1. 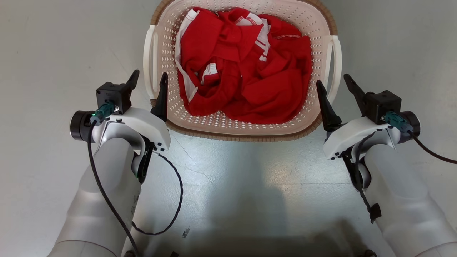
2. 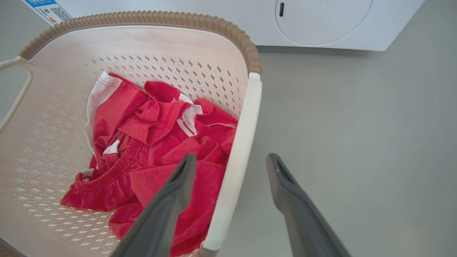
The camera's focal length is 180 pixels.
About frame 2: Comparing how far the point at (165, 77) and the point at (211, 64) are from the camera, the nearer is the point at (211, 64).
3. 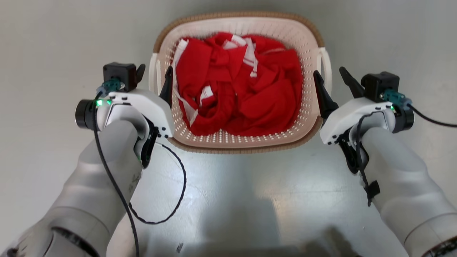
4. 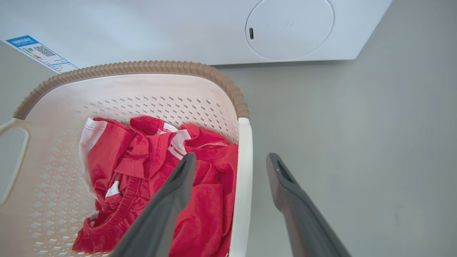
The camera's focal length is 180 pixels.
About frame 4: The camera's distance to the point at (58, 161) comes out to 0.221 meters.
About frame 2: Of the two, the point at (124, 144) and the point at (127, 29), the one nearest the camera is the point at (127, 29).
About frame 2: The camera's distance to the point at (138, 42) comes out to 0.202 meters.
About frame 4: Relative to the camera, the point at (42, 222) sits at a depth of 0.198 meters.
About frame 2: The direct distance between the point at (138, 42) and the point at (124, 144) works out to 0.124 meters.
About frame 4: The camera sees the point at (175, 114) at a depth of 0.246 meters.
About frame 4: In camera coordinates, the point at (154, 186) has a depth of 0.230 meters.
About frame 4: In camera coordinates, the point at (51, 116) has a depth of 0.206 meters.
